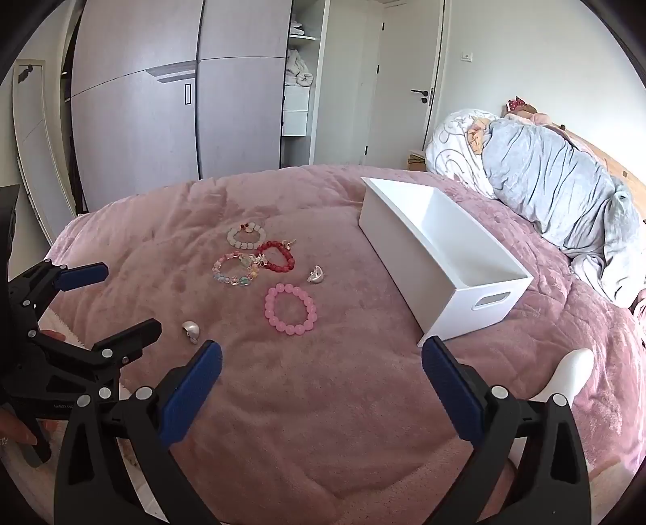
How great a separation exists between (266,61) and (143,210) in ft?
4.76

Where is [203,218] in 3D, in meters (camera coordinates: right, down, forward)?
(-0.228, -0.096, 0.431)

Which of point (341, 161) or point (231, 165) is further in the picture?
point (341, 161)

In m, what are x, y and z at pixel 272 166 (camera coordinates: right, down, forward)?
(-0.374, -0.755, 1.708)

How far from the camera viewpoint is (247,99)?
4.282 feet

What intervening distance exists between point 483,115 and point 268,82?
1.32 meters

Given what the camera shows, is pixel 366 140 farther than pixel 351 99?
Yes

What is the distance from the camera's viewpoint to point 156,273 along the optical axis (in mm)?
304

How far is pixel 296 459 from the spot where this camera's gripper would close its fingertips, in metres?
0.13

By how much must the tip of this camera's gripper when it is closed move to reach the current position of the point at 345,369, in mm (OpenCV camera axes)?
(22, 68, 110)

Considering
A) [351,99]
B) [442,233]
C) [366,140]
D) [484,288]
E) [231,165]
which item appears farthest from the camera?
[366,140]

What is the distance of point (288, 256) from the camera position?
0.38m

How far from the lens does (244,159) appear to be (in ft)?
5.13

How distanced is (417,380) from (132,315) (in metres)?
0.35

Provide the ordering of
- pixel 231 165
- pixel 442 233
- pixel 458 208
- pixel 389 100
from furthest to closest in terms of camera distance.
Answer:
pixel 389 100 > pixel 231 165 > pixel 442 233 > pixel 458 208

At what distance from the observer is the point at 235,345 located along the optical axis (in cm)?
25.3

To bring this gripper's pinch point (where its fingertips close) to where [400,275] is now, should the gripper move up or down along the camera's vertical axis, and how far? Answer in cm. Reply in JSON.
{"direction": "up", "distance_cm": 2.6}

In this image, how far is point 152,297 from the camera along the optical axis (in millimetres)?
271

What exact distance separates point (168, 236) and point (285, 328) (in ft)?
0.93

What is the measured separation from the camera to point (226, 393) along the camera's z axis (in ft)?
0.68

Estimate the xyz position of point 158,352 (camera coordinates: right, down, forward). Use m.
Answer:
(-0.181, 0.093, 0.218)

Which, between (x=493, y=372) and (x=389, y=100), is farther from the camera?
(x=389, y=100)

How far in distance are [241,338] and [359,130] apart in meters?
2.69

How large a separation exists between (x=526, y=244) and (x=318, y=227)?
0.66 meters

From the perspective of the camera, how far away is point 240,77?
1186 mm

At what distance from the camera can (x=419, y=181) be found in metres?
0.73

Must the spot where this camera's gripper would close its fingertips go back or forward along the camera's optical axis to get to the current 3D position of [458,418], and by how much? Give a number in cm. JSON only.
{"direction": "back", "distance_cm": 6.2}
